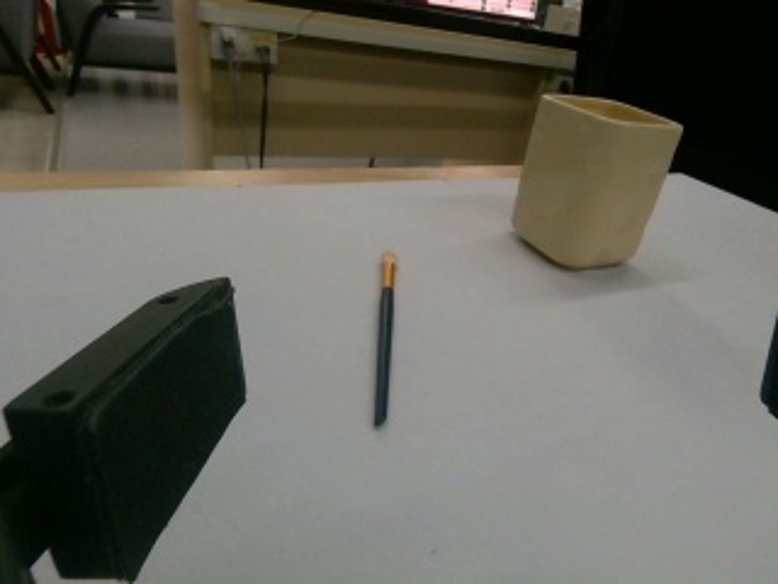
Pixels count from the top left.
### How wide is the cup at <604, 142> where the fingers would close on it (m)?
0.097

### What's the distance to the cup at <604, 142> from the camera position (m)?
0.342

